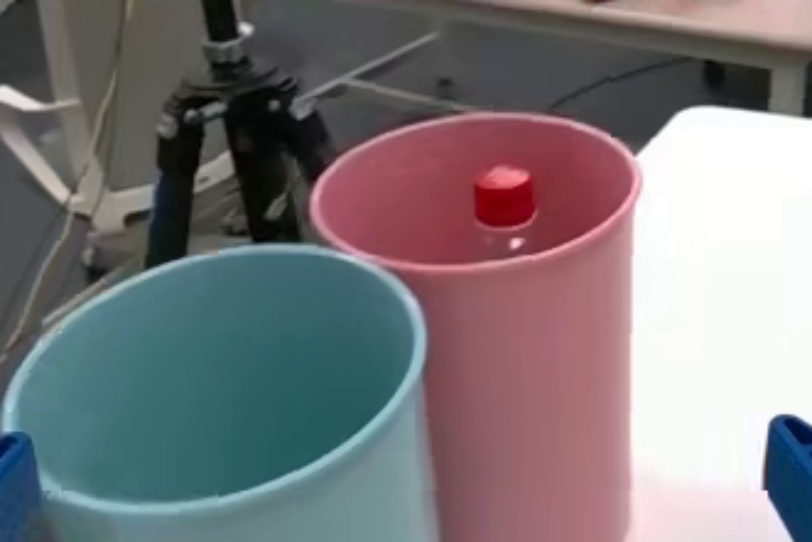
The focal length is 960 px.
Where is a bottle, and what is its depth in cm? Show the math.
Location: (506, 207)
Opposite edges: (474, 213), (536, 213)
Span in pixels = 536 − 474 = 62 px
True span ≈ 3.2 cm
Distance = focal length × true span ÷ span in pixels = 960 × 3.2 ÷ 62 = 49.5 cm
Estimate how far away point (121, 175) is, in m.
2.044
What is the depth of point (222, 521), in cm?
30.9
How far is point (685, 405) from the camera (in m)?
0.640
